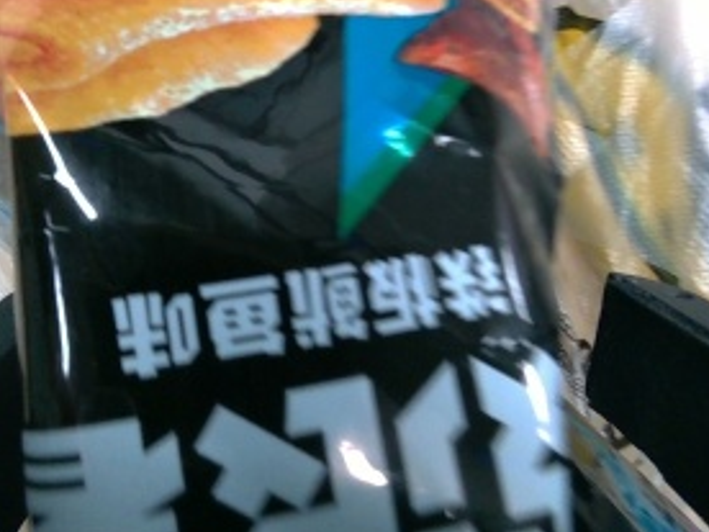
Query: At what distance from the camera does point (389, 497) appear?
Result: Roughly 4.2 cm.
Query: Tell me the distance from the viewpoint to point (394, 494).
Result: Roughly 4.2 cm.
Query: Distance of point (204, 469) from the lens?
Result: Roughly 4.0 cm.
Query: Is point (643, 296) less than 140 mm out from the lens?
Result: Yes.
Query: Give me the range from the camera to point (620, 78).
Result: Roughly 14.6 cm.
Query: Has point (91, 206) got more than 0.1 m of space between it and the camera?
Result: No.
